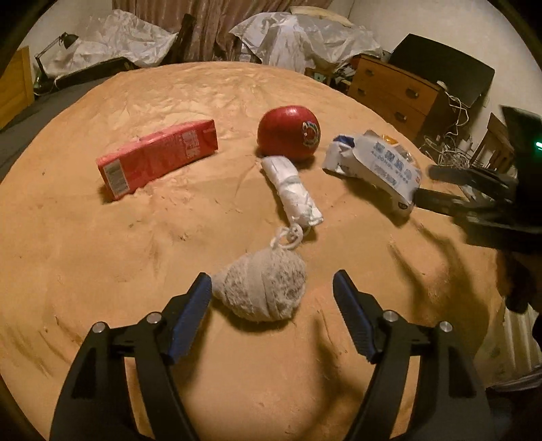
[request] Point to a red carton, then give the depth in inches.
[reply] 158,158, 6.5 inches
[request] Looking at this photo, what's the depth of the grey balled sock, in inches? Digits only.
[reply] 4.3
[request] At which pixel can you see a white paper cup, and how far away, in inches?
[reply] Not visible.
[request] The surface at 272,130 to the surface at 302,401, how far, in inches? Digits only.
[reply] 9.2
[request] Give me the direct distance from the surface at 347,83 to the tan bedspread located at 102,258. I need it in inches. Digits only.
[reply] 76.7
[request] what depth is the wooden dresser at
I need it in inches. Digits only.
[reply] 38.7
